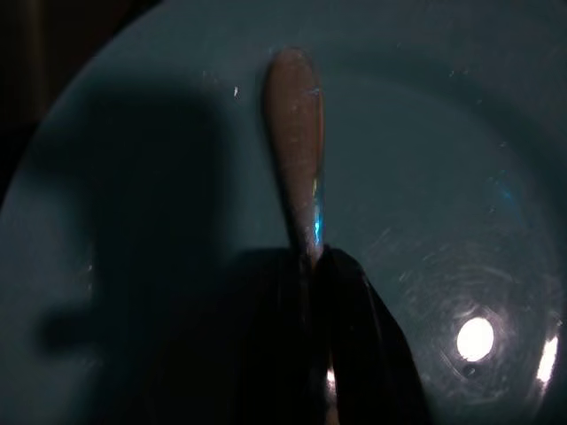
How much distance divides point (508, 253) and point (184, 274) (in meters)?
0.09

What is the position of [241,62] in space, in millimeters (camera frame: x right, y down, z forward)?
(-14, -45, 109)

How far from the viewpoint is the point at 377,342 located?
67 millimetres

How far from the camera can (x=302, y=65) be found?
10.3cm

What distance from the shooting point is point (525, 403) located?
0.10 m

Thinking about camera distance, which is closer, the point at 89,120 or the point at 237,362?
the point at 237,362

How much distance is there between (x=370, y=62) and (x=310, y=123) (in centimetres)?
3.1

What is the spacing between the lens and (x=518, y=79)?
10.9 cm

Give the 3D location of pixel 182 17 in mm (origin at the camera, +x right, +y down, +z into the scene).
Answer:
(-29, -54, 100)

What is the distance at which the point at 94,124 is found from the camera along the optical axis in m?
0.11

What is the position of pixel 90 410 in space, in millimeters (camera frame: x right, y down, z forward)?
(-49, 49, 90)

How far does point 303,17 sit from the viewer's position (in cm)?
10.7

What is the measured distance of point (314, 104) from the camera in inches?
4.20

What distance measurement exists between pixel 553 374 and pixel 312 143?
92 mm

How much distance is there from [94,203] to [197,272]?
0.04m

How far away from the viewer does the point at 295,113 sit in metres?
0.10

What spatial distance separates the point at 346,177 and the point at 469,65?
0.06 m

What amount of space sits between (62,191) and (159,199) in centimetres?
2.8

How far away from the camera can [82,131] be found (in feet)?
0.37
